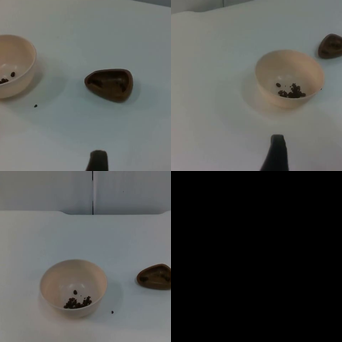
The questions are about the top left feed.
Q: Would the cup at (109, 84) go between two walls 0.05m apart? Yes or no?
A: No.
